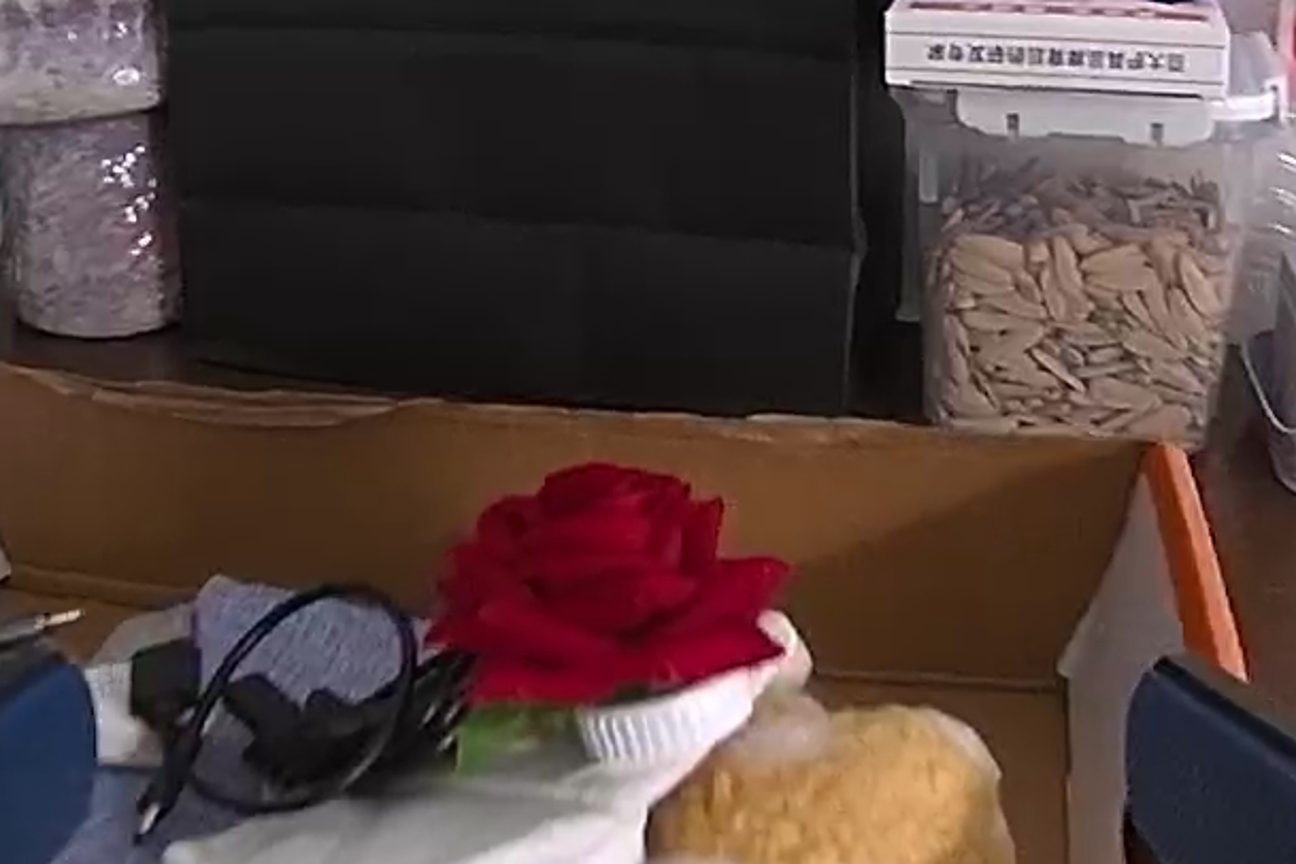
quick one: does the dark red rose at pixel (594, 586) move right or left to get to the box at pixel (1009, 586)?
Answer:
right
Is the dark red rose at pixel (594, 586) thinner than 0.06m across? Reply YES or NO.
Answer:
YES
Camera-relative depth: does the box at pixel (1009, 586) move closer or farther to get to the dark red rose at pixel (594, 586)?
Answer:
closer
